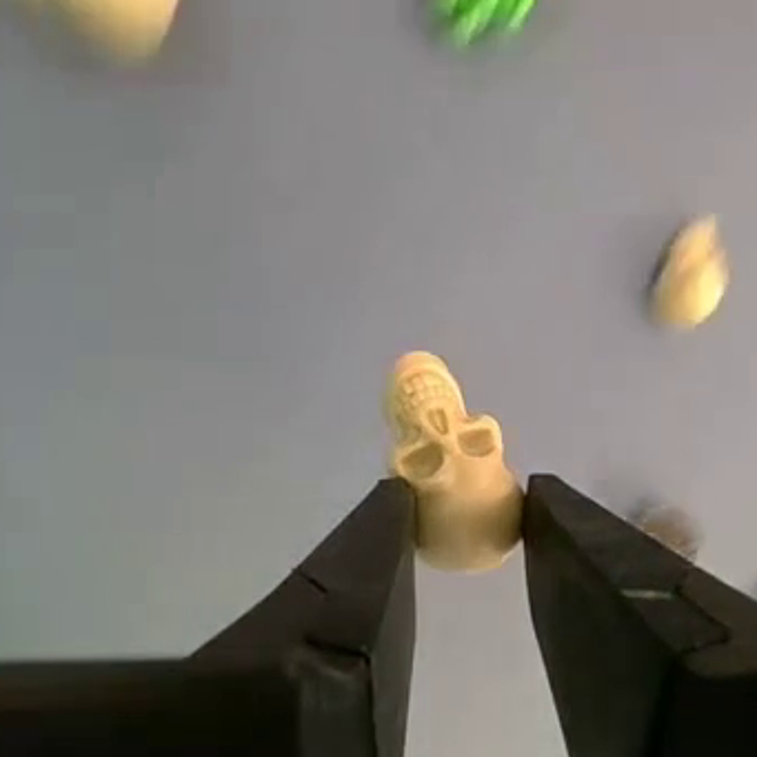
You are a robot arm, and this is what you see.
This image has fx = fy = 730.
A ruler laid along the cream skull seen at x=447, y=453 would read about 1.4 inches.
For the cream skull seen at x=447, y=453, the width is 0.6 inches.
